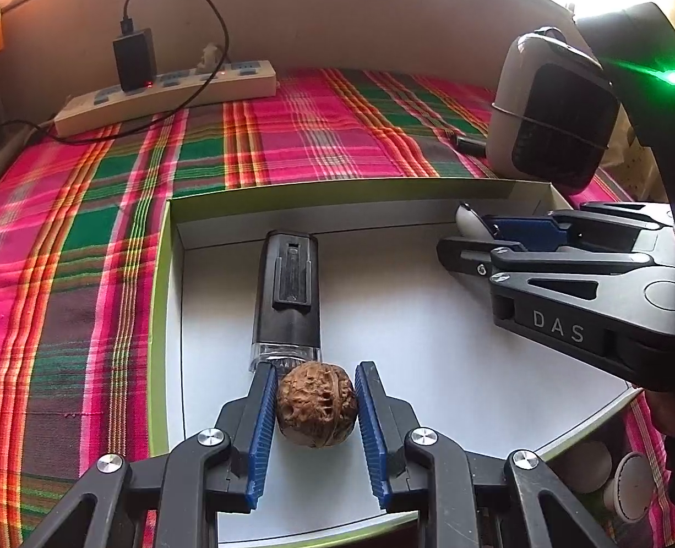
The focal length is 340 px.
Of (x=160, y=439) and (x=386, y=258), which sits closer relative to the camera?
(x=160, y=439)

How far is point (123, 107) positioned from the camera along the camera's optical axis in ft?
0.890

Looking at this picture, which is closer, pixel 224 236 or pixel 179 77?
pixel 224 236

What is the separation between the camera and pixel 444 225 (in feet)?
0.670

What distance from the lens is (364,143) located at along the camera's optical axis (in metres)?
0.269

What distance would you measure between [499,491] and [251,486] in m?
0.057

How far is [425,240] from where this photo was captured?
0.195 m

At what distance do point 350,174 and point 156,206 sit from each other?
13.2 cm

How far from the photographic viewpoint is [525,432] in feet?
0.412

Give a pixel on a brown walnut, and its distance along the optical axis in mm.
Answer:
(316, 403), 101 mm

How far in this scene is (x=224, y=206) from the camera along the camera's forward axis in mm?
156

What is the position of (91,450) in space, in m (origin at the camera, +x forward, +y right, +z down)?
(0.098, -0.100, 0.073)

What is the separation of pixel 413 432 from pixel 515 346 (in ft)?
0.348

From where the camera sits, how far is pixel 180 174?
215 mm

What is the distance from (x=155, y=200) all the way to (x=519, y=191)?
0.239 metres

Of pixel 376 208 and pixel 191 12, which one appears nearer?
pixel 376 208

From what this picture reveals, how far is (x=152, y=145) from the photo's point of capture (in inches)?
9.70

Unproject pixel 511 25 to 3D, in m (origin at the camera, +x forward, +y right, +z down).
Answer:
(0.397, 0.298, -0.417)
